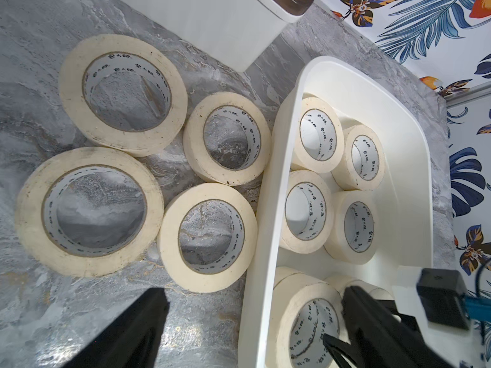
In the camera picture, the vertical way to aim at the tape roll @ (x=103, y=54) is up.
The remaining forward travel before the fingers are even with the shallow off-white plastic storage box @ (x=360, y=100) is 327 mm.
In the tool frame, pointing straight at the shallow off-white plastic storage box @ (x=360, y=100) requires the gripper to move up.
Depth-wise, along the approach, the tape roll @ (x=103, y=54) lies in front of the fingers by 183 mm.
